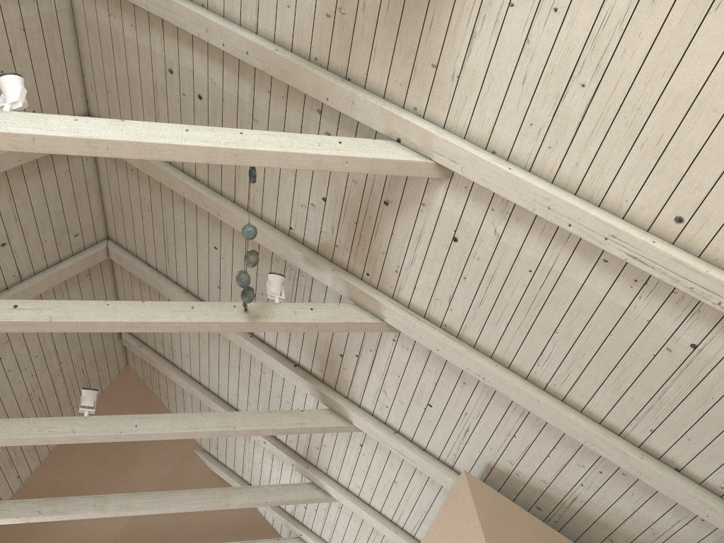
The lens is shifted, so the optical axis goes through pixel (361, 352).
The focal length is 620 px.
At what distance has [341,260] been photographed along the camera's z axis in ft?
6.73

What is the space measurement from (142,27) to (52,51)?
40cm

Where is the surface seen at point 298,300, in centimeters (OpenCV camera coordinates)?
(-23, -19, 230)

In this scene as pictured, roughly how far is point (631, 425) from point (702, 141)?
2.67 feet

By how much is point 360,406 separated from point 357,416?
4 cm

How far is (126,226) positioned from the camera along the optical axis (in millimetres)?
2686

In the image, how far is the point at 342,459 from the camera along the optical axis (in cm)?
276

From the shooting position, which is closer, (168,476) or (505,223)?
(505,223)

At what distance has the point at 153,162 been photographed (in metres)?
2.26

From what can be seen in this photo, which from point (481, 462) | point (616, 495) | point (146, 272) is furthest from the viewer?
point (146, 272)

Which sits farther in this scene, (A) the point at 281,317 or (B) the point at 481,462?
(B) the point at 481,462

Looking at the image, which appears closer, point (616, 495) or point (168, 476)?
point (616, 495)

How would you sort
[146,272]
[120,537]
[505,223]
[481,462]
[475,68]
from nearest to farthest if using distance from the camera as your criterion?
[475,68], [505,223], [481,462], [146,272], [120,537]

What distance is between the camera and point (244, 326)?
194cm

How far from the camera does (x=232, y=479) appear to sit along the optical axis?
3.48 m

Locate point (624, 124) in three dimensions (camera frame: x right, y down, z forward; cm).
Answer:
(56, -48, 133)

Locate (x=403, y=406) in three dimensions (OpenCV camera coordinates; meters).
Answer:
(0.15, 0.20, 2.30)

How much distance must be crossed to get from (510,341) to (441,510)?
0.87 meters

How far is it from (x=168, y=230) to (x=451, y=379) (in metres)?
1.31

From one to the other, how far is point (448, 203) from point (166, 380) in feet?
7.07

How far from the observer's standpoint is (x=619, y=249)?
4.74 ft

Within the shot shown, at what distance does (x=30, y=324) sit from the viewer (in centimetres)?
179

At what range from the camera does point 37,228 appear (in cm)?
248
